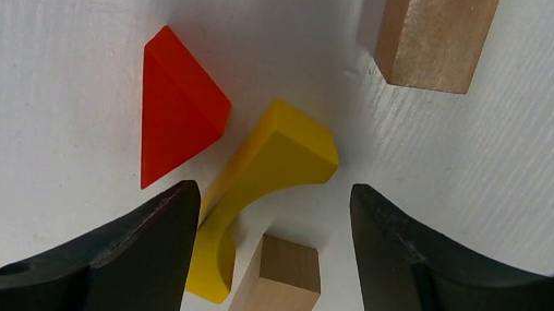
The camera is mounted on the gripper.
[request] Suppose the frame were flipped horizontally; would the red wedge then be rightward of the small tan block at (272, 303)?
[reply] yes
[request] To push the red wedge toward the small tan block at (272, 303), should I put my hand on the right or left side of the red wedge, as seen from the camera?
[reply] left
